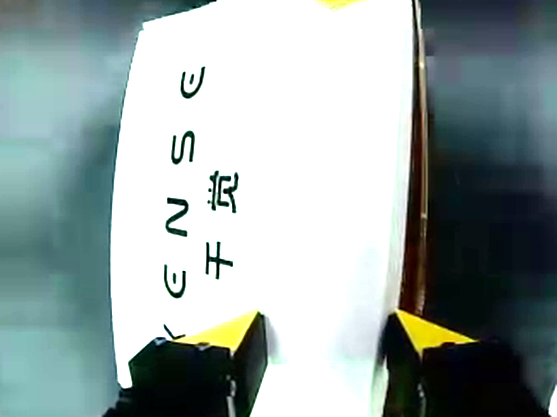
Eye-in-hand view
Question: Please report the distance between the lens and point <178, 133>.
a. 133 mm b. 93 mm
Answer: a

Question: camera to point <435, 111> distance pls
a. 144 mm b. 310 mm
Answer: a

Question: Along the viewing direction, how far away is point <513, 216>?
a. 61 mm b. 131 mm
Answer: b

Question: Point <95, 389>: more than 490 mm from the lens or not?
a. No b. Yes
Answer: a

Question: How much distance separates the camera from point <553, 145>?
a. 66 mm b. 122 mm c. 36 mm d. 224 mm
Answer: b

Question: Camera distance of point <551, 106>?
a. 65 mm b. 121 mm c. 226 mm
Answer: b

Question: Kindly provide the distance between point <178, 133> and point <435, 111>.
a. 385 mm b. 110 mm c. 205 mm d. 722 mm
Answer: b

